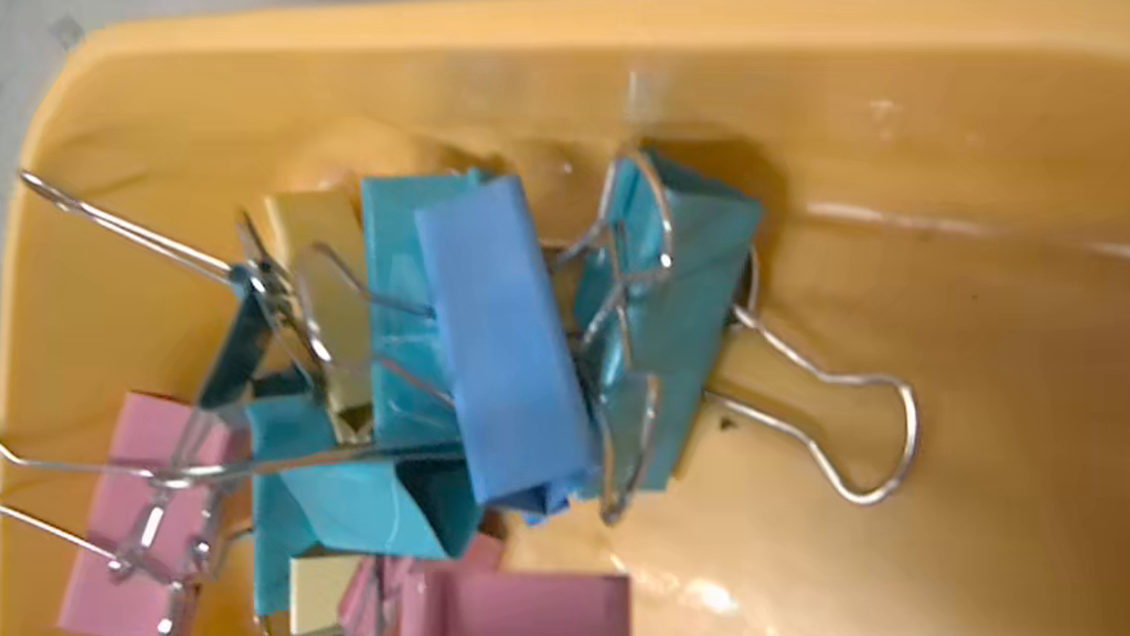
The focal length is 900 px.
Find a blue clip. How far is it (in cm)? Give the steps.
Location: (517, 398)
Endpoints: (448, 364), (562, 333)
Span in pixels = sqrt((562 - 448)**2 + (364 - 333)**2) = 118 px
Real span ~ 2.0 cm
Depth = focal length * real span / span in pixels = 900 * 2.0 / 118 = 15.3 cm
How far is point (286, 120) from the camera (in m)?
0.203
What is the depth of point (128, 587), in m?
0.201
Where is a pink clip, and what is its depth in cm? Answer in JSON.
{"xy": [109, 603], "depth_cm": 20.2}
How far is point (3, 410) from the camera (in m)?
0.201
